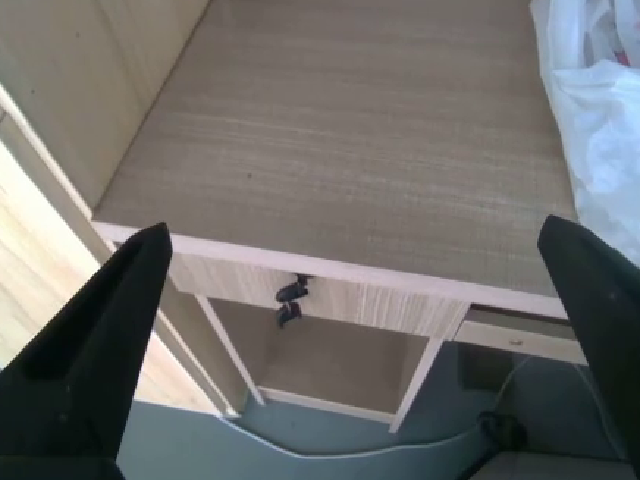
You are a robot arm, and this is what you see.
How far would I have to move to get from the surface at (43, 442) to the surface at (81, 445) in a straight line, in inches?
Around 0.4 in, point to point.

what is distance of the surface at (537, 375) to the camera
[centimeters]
The depth is 103.1 cm.

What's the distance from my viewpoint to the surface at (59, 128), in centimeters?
About 34.3 cm.

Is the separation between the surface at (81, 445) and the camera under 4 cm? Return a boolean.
false

